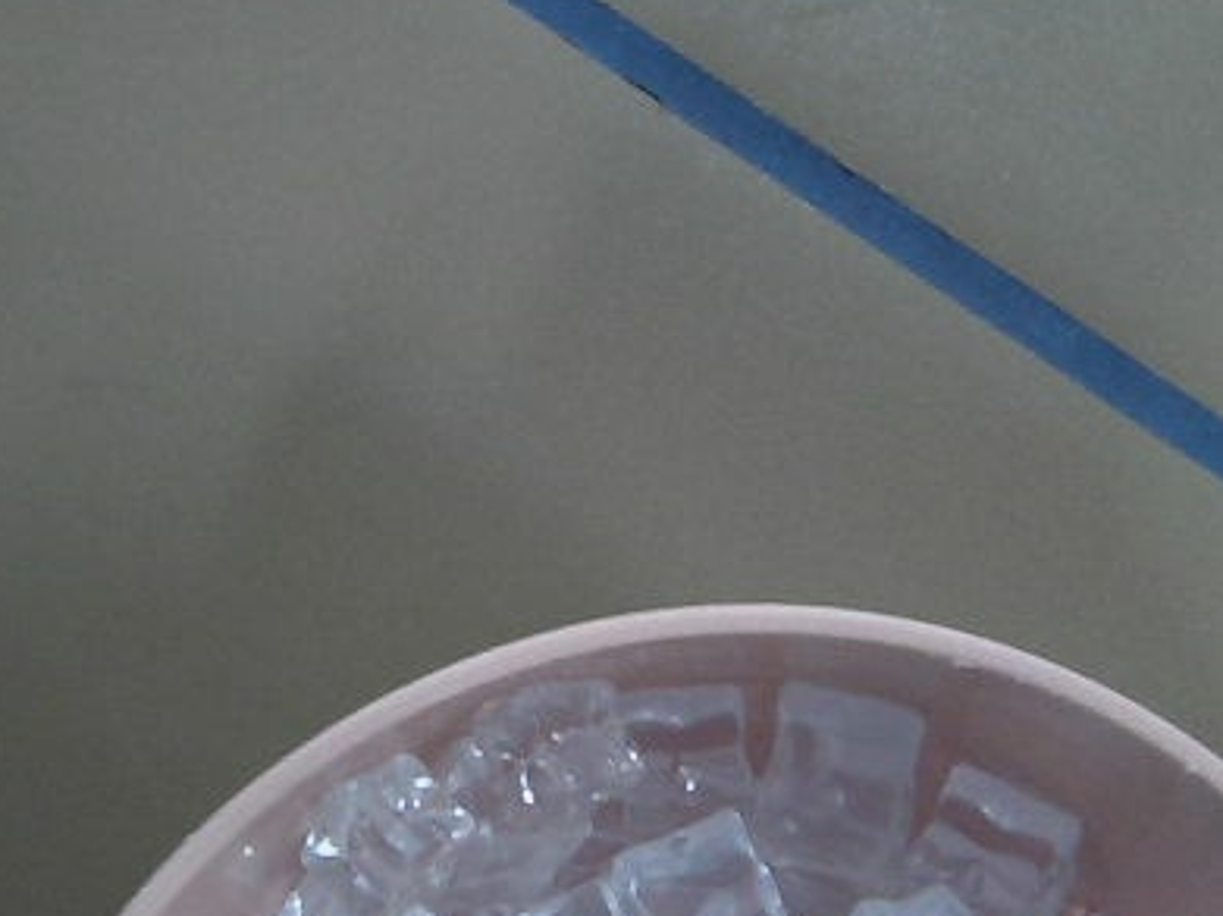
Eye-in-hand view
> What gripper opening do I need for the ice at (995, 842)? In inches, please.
1.0
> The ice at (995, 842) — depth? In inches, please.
9.2
